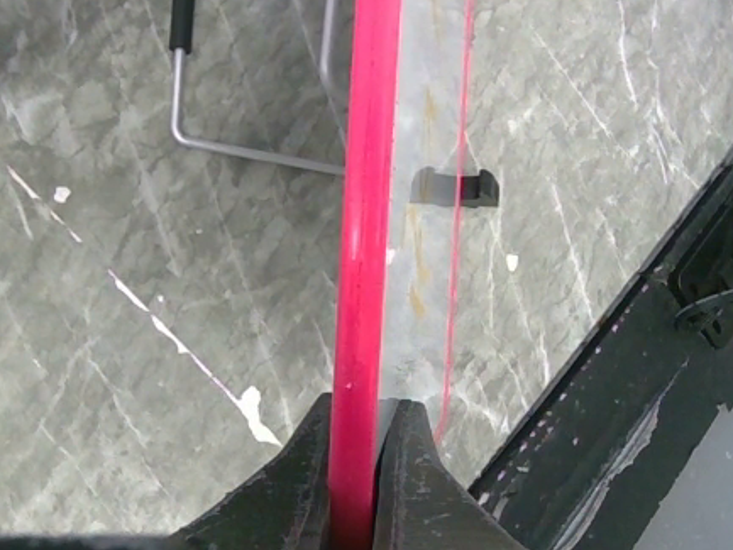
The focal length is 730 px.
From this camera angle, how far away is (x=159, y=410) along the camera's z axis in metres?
0.336

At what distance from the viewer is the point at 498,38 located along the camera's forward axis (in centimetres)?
43.8

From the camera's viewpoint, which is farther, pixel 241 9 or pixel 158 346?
pixel 241 9

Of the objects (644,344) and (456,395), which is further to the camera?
(644,344)

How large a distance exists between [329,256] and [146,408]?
0.117 m

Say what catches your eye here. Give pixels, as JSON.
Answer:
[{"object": "wire stand", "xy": [178, 92]}]

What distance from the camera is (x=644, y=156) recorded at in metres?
0.488

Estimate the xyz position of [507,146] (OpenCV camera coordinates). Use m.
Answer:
(0.084, -0.076, 0.436)

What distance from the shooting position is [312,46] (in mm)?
383

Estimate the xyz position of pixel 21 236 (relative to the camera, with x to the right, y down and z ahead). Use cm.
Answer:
(-14.5, -1.6, 31.6)

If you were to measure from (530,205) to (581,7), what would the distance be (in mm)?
137

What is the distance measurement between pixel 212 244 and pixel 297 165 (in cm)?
5.9

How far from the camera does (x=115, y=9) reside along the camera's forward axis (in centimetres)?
34.1

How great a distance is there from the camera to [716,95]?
0.528 meters

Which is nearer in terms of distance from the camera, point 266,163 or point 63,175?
point 63,175

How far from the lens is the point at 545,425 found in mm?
433

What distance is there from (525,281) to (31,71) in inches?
10.95

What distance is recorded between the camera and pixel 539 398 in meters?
0.436
